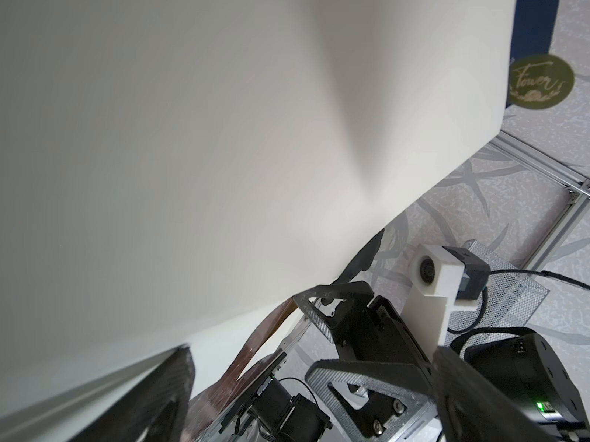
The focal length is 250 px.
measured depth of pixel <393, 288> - 72.8 centimeters
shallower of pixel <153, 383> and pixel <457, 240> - pixel <153, 383>
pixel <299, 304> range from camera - 22.4 centimeters
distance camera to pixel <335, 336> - 23.9 centimeters
